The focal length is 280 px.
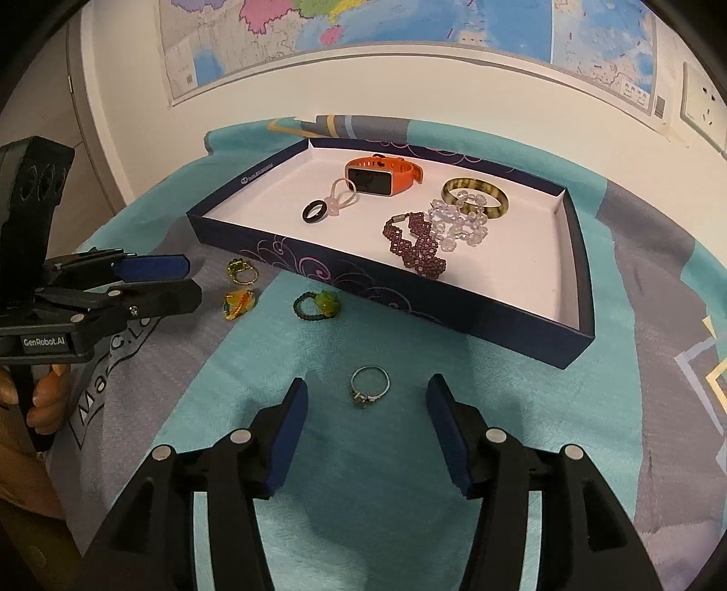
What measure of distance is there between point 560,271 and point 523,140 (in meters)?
0.19

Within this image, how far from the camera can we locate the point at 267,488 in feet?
0.20

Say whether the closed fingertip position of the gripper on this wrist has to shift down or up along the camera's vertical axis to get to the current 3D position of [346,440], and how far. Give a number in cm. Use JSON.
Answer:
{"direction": "down", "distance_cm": 1.8}

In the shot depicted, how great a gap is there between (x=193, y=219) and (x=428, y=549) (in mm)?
269

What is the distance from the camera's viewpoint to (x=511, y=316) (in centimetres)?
11.6

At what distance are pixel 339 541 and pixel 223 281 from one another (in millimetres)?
176

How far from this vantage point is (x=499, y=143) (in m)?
0.25

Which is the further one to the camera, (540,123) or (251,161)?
(251,161)

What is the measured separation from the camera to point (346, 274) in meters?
0.15

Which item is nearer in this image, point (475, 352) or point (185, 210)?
point (475, 352)

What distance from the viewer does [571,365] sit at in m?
0.12

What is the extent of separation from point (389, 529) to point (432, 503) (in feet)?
0.07

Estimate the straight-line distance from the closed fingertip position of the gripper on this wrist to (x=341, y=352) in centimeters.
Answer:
2.5

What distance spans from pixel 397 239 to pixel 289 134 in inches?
12.78

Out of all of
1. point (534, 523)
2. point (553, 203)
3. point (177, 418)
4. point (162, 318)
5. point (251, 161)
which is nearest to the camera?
point (534, 523)

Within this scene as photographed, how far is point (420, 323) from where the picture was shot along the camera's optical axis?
0.489ft

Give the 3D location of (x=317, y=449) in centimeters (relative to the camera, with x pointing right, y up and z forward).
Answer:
(-2.1, -5.9, 11.0)

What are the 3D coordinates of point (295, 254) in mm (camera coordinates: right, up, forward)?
(-42, 36, 161)

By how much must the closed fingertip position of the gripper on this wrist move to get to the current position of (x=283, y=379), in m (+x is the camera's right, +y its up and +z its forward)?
(-0.042, 0.004, 0.004)

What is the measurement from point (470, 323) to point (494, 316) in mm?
15

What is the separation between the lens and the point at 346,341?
145mm

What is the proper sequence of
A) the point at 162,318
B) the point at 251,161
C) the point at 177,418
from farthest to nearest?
1. the point at 251,161
2. the point at 162,318
3. the point at 177,418

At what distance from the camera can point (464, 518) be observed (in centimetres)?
8.6

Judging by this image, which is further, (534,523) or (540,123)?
(540,123)

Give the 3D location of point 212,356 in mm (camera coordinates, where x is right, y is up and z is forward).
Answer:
(-89, -24, 143)

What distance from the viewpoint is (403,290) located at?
0.14 metres

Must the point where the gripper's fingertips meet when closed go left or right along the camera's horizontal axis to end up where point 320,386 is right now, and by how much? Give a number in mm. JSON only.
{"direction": "left", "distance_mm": 23}
